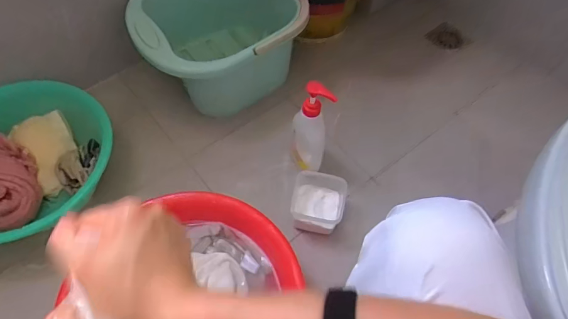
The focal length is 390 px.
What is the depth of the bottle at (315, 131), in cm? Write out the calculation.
Endpoints: (322, 84), (300, 168)
Actual size ≈ 17.2 cm
Size in pixels = √((322 - 300)² + (168 - 84)²) = 87 px
Depth = focal length · actual size / size in pixels = 390 · 17.2 / 87 = 77.1 cm
